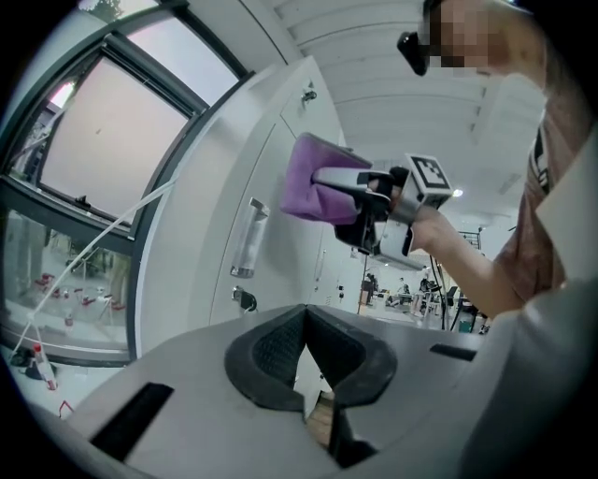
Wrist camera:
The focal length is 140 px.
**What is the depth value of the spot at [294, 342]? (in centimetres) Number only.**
8.8

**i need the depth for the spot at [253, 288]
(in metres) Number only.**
0.198

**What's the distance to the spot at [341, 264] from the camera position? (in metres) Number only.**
0.686

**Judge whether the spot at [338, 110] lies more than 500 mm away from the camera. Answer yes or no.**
Yes.

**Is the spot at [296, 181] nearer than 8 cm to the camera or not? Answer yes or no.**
No.

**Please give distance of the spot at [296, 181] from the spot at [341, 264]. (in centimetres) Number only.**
59.2

